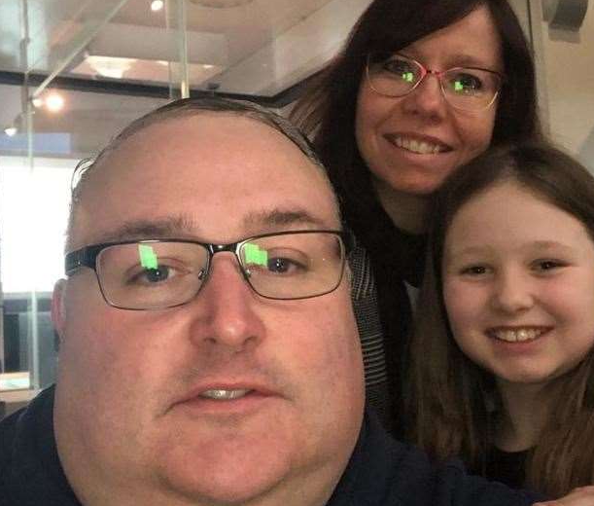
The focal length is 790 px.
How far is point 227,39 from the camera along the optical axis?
4.04 m

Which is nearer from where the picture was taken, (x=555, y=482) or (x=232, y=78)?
(x=555, y=482)

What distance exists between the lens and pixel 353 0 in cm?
353

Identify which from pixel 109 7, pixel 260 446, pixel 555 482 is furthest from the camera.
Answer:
pixel 109 7

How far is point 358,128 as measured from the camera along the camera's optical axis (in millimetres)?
1417

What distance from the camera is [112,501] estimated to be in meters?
0.78

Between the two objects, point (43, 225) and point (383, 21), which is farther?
point (43, 225)

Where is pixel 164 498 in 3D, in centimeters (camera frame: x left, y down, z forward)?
(13, 23, 75)

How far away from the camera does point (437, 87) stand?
4.29 feet

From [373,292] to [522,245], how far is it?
0.31 m

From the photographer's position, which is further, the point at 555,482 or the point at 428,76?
the point at 428,76

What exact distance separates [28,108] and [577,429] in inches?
153

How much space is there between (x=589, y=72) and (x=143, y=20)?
2009 mm

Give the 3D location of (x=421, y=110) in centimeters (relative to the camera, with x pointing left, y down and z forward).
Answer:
(-21, -23, 130)

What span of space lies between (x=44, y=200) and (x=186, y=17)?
1104 millimetres

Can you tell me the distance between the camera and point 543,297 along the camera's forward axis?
1.14 meters

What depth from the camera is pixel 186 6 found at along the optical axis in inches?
144

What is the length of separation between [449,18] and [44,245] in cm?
286

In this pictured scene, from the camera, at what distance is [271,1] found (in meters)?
3.75

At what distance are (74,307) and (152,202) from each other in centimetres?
14

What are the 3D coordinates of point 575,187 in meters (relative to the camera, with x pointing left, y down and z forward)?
(-0.43, -0.10, 1.20)

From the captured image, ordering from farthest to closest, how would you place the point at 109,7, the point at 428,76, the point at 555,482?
1. the point at 109,7
2. the point at 428,76
3. the point at 555,482

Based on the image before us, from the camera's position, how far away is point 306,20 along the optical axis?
3.91 m
